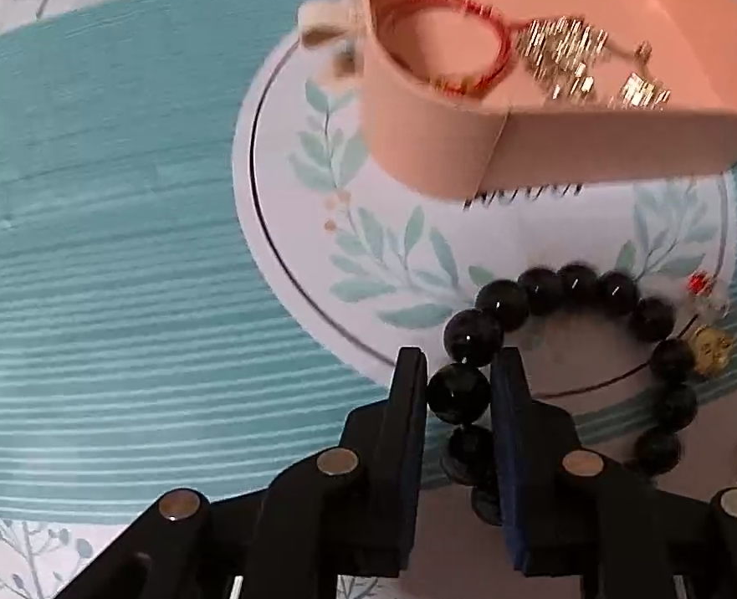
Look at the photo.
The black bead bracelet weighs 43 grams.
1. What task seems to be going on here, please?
Picking up a bracelet with a gripper
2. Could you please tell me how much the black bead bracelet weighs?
43 grams
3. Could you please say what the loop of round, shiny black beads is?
It is a beaded bracelet.
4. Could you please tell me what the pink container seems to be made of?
It seems to be made of smooth pink plastic or a leather-like material.
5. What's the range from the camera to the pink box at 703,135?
5.9 in
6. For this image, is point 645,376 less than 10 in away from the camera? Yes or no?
yes
